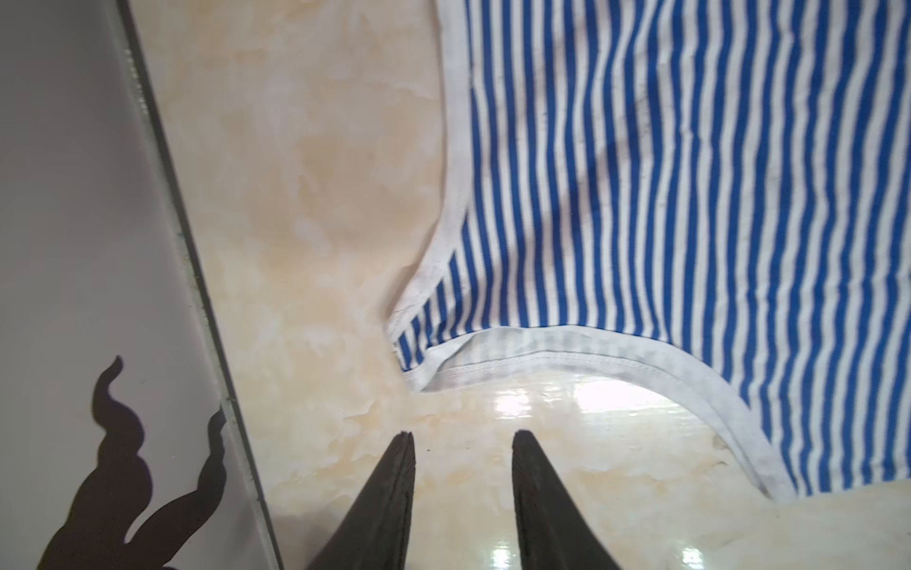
* **the striped cloth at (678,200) left or right of hand:** Right.
* **Gripper-view vertical move to the striped cloth:** Up.
* **the striped cloth approach depth from the gripper tips:** 8.6 centimeters.
